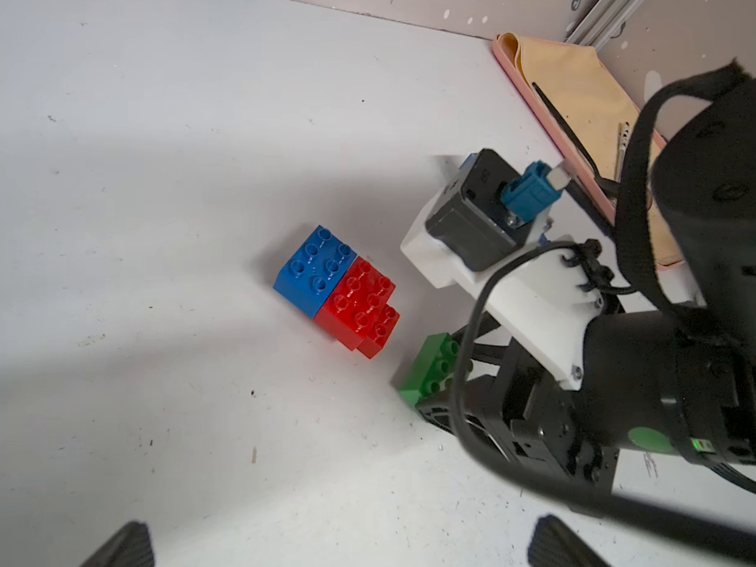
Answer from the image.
To bring the tool in line with the joined blue brick at column 317, row 265, nudge it left.
The fingertips would come level with the joined blue brick at column 317, row 265 after a forward move of 7 in.
